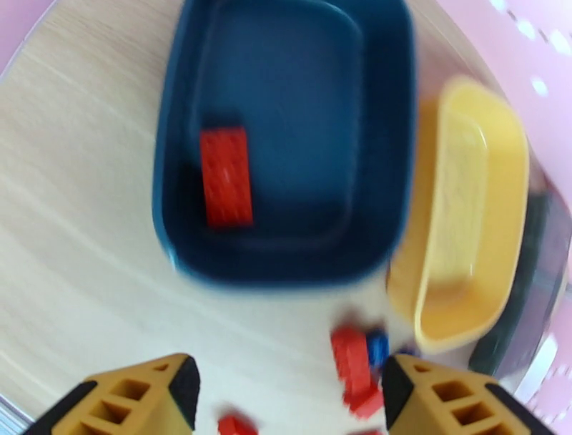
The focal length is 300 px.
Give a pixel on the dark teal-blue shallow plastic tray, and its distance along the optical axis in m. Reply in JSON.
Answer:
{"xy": [286, 276], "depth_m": 0.188}

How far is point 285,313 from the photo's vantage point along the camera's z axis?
0.830ft

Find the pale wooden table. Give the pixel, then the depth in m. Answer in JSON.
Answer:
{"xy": [71, 215], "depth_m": 0.186}

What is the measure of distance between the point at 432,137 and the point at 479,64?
0.22m

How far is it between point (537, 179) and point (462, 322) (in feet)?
1.00

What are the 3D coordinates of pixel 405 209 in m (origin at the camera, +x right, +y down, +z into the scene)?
(0.081, -0.010, 0.195)

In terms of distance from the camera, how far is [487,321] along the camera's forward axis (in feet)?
0.86

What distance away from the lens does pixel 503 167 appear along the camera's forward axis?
27.7 cm

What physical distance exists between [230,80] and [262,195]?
93 mm

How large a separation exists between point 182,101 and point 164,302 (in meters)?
0.15

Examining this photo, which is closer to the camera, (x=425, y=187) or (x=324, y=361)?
(x=425, y=187)

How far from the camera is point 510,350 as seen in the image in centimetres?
31.5

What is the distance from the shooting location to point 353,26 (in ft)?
0.72

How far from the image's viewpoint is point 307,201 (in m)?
0.24

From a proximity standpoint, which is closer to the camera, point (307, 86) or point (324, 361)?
point (307, 86)

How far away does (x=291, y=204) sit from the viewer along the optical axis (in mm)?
236

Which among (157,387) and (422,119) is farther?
(422,119)

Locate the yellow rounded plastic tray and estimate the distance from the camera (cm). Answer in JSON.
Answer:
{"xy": [493, 151], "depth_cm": 28.8}

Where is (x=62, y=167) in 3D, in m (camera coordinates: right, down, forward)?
(-0.176, -0.044, 0.178)

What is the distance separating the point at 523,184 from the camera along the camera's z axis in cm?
25.0
